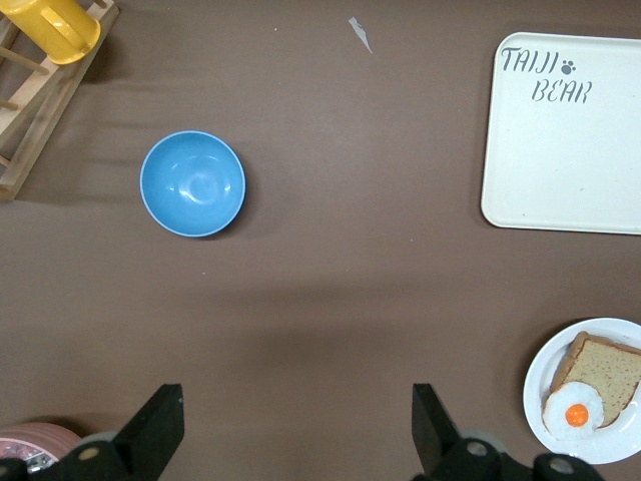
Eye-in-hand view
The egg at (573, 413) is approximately 8.0 centimeters in width.
